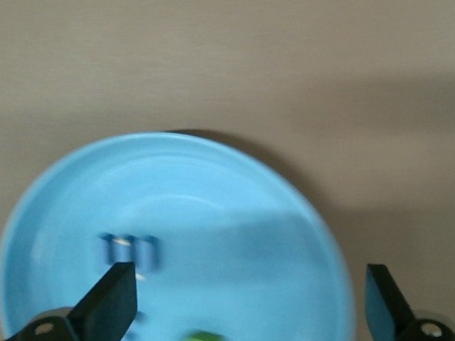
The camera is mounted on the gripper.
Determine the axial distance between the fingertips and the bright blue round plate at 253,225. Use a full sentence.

Projected onto the approach axis, the distance from the fingertips to the bright blue round plate at 253,225 comes to 6.1 cm.

